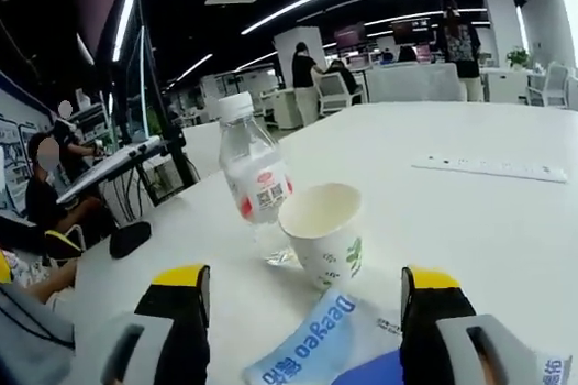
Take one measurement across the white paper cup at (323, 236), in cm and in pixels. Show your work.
Actual span ≈ 5.4 cm
Edge pixels: (291, 244), (362, 227)
Span in the image = √((362 - 291)² + (244 - 227)²) = 73 px
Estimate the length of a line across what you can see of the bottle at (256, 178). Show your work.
Actual span ≈ 5.5 cm
Edge pixels: (229, 189), (286, 167)
Span in the image = √((286 - 229)² + (189 - 167)²) = 61 px
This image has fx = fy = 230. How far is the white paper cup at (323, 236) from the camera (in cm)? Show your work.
Depth = focal length × actual span / span in the image = 230 × 5.4 / 73 = 17.0 cm
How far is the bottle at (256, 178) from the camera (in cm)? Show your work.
Depth = focal length × actual span / span in the image = 230 × 5.5 / 61 = 20.7 cm
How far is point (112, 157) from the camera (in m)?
0.41
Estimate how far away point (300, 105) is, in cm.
350.2
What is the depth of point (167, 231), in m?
0.35
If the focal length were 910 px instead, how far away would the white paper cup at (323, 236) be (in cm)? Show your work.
Depth = focal length × actual span / span in the image = 910 × 5.4 / 73 = 67.3 cm
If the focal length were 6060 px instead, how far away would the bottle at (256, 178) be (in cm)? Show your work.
Depth = focal length × actual span / span in the image = 6060 × 5.5 / 61 = 546.4 cm
